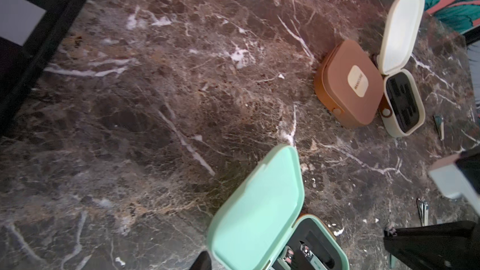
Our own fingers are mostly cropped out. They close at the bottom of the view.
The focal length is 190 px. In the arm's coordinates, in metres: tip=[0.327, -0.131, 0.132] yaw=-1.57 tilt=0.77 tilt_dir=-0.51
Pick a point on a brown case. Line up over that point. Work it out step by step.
Brown case: pixel (344, 83)
Going straight down, the gripper lands at: (222, 239)
Error right in the picture ≈ 0.190 m
Error up in the picture ≈ 0.173 m
Picture right, in the arm's axes = (cos(yaw), sin(yaw)) = (cos(-1.57), sin(-1.57)) = (0.001, -1.000)
Picture up, in the arm's axes = (-sin(yaw), cos(yaw)) = (1.000, 0.001)
Move = error right × picture right + error up × picture up = 0.190 × (0.001, -1.000) + 0.173 × (1.000, 0.001) = (0.173, -0.190) m
Goal = tip + move = (0.327, -0.131) + (0.173, -0.190) = (0.500, -0.321) m
Distance to move = √(0.173² + (-0.190)²) = 0.257 m
Lined up before the move (within 0.02 m)? 0.257 ≥ 0.02, so no
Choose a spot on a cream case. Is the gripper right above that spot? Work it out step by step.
Cream case: pixel (404, 104)
Going straight down, the gripper lands at: (222, 239)
Error right in the picture ≈ 0.371 m
Error up in the picture ≈ 0.182 m
Picture right, in the arm's axes = (cos(yaw), sin(yaw)) = (cos(-1.57), sin(-1.57)) = (0.001, -1.000)
Picture up, in the arm's axes = (-sin(yaw), cos(yaw)) = (1.000, 0.001)
Move = error right × picture right + error up × picture up = 0.371 × (0.001, -1.000) + 0.182 × (1.000, 0.001) = (0.182, -0.371) m
Goal = tip + move = (0.327, -0.131) + (0.182, -0.371) = (0.509, -0.502) m
Distance to move = √(0.182² + (-0.371)²) = 0.413 m
Lined up (within 0.02 m)? 0.413 ≥ 0.02, so no
